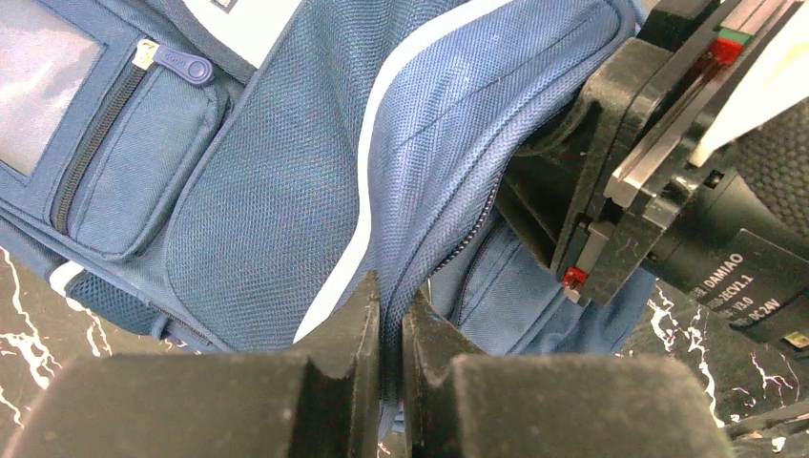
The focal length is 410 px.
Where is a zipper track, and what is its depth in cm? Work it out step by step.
Position in the image: (72, 181)
Edge pixels: (55, 227), (134, 66)
Size in pixels = sqrt((134 - 55)^2 + (227 - 66)^2) = 179 px
True size: about 9.0 cm
Distance = focal length * true size / size in pixels = 410 * 9.0 / 179 = 20.6 cm
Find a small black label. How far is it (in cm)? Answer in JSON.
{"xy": [757, 279], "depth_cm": 10.9}
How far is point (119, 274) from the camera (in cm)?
21.5
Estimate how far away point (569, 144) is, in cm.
12.4
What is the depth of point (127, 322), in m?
0.239
